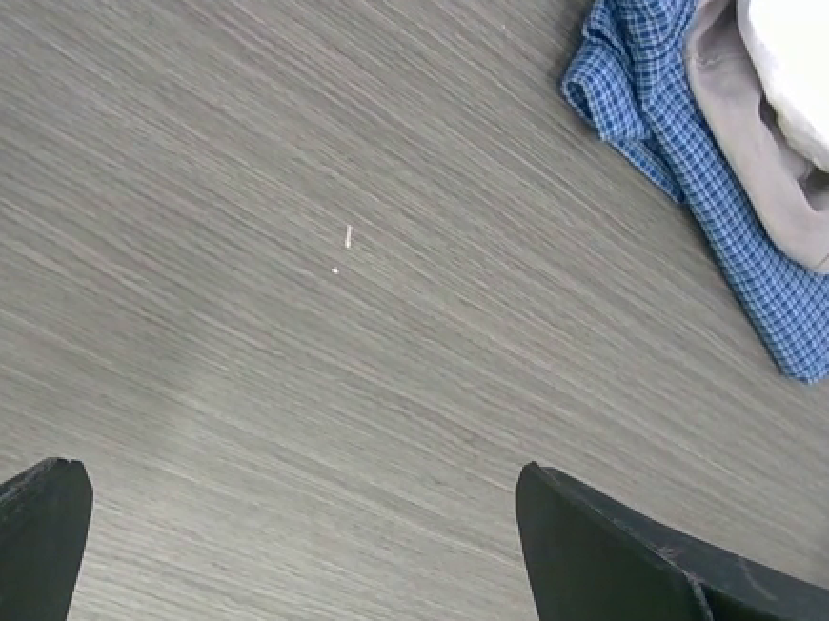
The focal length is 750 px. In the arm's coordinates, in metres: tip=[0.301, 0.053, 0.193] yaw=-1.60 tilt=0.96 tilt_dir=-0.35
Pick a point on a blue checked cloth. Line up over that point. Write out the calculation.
Blue checked cloth: pixel (627, 84)
Spot straight below the gripper: (131, 431)
Error right in the image ≈ 0.250 m
Error up in the image ≈ 0.177 m
Image right, in the arm's axes = (cos(yaw), sin(yaw)) = (cos(-1.60), sin(-1.60)) = (-0.029, -1.000)
Image up, in the arm's axes = (-sin(yaw), cos(yaw)) = (1.000, -0.029)
Move = error right * image right + error up * image up = 0.250 * (-0.029, -1.000) + 0.177 * (1.000, -0.029) = (0.170, -0.255) m
New position = tip + move = (0.301, 0.053) + (0.170, -0.255) = (0.471, -0.202) m
Distance to move = sqrt(0.170^2 + (-0.255)^2) = 0.306 m
Lined up already (within 0.02 m)? 0.306 >= 0.02, so no
